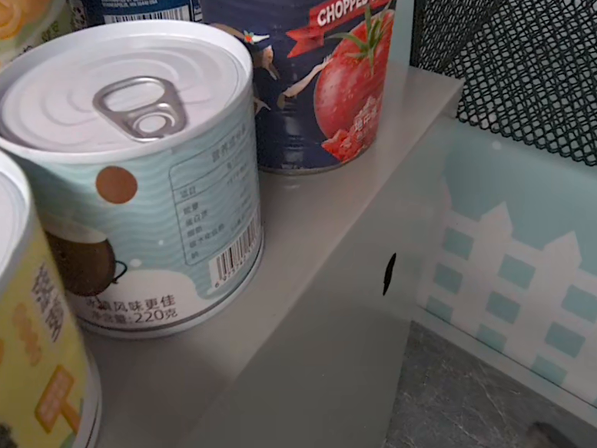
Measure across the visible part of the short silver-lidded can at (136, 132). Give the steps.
Real size ~ 9.5 cm
Edge pixels: (86, 31), (221, 304)
Apparent size = sqrt((221 - 86)**2 + (304 - 31)**2) = 305 px
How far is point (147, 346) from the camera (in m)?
0.152
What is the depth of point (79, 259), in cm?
13.8
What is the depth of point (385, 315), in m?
0.281
